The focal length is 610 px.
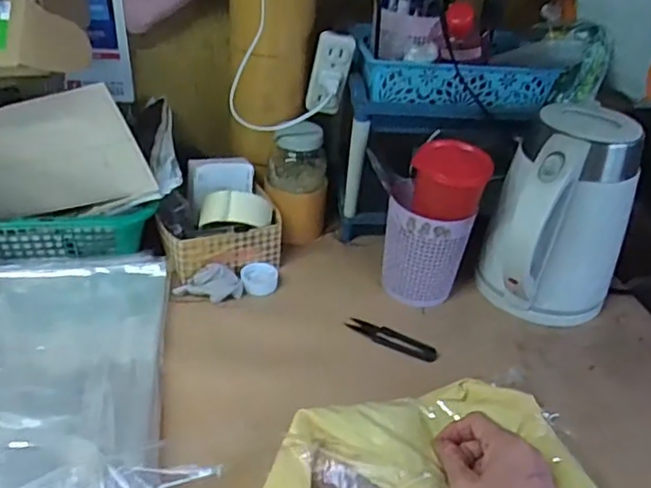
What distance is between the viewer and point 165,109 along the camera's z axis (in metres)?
0.777

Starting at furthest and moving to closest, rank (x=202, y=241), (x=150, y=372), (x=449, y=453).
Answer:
(x=202, y=241) > (x=150, y=372) > (x=449, y=453)

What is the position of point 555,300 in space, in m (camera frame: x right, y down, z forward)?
(0.252, 0.062, 0.672)

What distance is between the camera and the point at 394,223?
0.664 meters

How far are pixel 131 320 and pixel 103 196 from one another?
0.452 feet

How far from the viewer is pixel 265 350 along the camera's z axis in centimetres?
62.9

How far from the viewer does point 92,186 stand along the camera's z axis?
0.643 meters

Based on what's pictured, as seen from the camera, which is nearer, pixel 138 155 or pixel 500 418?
pixel 500 418

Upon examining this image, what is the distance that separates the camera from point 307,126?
0.734m

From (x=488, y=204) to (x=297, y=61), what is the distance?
0.288 m

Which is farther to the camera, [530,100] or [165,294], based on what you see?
[530,100]

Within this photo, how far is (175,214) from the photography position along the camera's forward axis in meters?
0.731

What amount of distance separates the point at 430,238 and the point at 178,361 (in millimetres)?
282

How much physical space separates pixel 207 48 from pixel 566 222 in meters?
0.502

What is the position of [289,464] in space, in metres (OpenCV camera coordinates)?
(-0.026, 0.157, 0.438)

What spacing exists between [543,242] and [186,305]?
37.8 centimetres

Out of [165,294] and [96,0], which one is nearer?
[165,294]

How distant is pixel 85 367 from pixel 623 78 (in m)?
0.673

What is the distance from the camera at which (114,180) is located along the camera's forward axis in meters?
0.639

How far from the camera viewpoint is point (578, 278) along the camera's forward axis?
2.194 ft

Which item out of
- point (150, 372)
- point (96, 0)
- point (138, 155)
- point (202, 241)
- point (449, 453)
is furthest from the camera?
point (96, 0)

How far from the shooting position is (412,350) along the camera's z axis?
640 mm

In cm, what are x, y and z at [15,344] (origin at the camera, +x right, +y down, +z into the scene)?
(-29.1, 9.4, 57.7)
